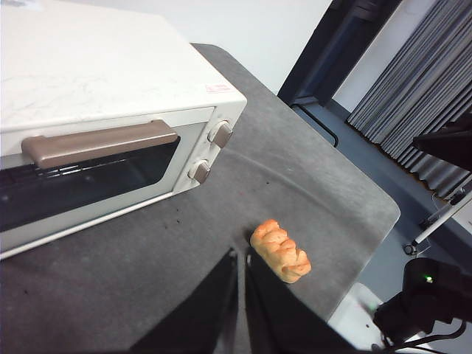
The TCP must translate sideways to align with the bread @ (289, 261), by 2.8in to the right.
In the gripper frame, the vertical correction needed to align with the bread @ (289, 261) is 9.0in down.
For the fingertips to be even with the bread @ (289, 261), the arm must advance 13.0in.
